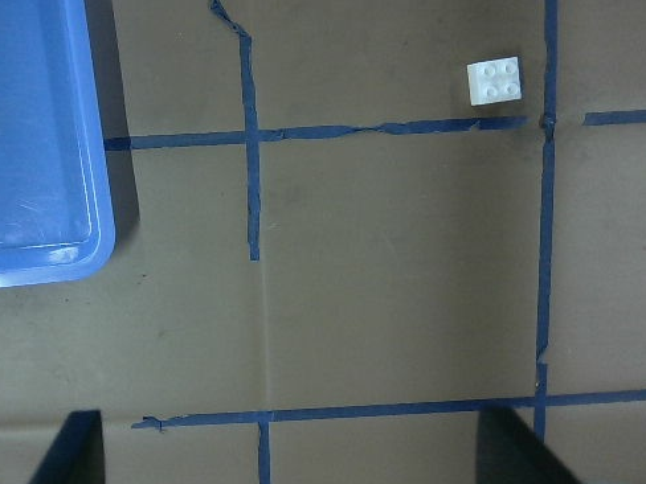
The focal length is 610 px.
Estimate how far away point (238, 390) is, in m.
0.521
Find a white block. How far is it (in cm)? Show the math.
Location: (493, 80)
Endpoints: (468, 84), (519, 77)
Size in the image = sqrt((519 - 468)^2 + (84 - 77)^2) = 51 px
True size ≈ 3.7 cm
Depth = focal length * true size / size in the image = 610 * 3.7 / 51 = 44.3 cm
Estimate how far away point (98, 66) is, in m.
0.478
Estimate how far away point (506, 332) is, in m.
0.515
